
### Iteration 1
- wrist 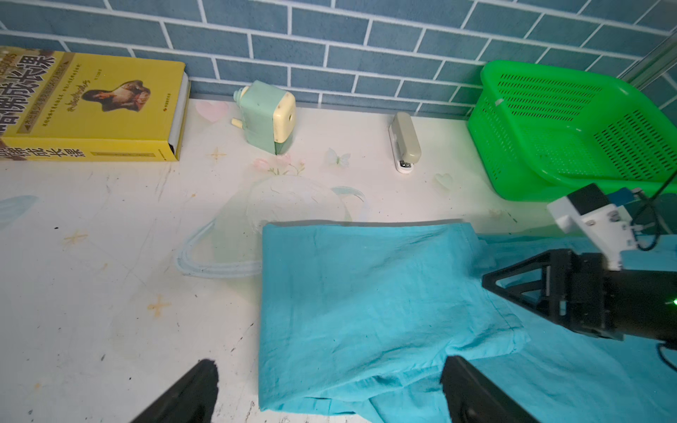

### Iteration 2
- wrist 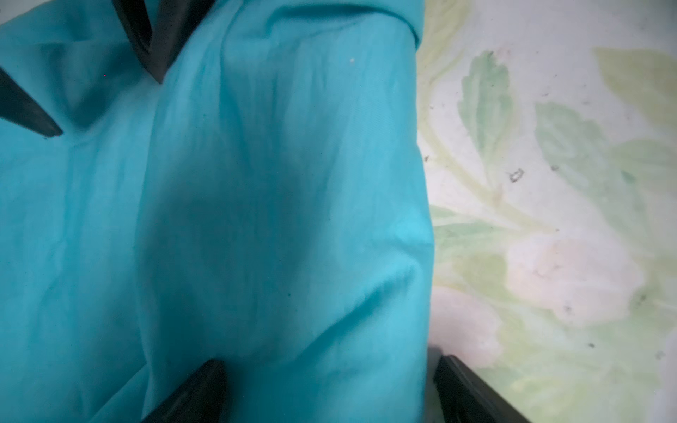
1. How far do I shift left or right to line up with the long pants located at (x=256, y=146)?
Left: 0.031 metres
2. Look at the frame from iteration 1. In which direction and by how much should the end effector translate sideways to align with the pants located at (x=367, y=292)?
Right: 0.043 metres
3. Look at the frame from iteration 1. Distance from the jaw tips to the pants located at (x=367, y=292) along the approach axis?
0.164 metres
